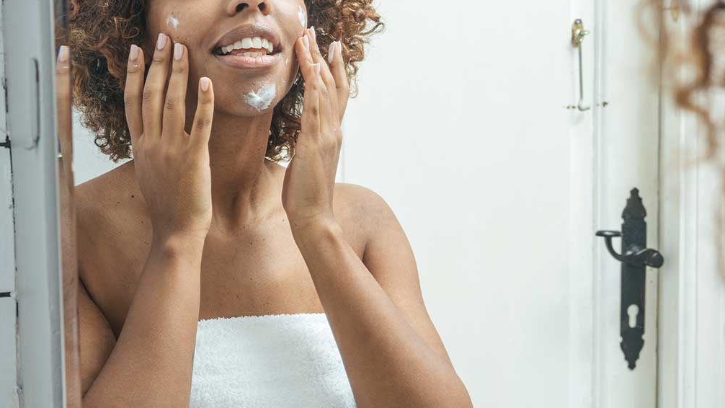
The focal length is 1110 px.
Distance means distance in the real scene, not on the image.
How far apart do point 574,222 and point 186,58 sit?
349 millimetres

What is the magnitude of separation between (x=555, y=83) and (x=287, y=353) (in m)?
0.31

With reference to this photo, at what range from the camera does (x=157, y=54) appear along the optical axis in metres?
0.81

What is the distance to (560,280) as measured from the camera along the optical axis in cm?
93

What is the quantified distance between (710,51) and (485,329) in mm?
540

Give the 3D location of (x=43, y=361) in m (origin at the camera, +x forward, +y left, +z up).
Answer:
(0.84, 0.24, -0.12)

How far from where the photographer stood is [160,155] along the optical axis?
0.82m

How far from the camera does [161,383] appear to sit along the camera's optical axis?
834 mm

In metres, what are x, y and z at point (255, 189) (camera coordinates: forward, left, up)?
(0.85, 0.08, 0.01)

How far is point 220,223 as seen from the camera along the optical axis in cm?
84

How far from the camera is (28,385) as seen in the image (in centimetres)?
90

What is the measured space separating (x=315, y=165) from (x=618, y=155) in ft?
0.85

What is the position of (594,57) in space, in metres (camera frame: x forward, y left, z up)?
(0.92, -0.19, 0.12)

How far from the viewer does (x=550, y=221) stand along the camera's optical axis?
0.93 m

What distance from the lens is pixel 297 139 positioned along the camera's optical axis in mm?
856

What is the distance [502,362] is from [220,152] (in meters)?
0.29

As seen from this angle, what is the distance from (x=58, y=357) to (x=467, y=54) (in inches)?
15.5

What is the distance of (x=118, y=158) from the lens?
0.82 metres
